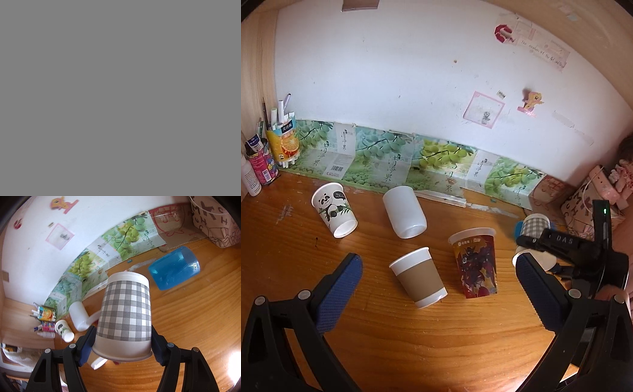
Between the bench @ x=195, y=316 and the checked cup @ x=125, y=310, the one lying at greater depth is the bench.
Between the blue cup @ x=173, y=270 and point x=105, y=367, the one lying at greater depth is point x=105, y=367.
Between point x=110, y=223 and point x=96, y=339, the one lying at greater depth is point x=110, y=223.
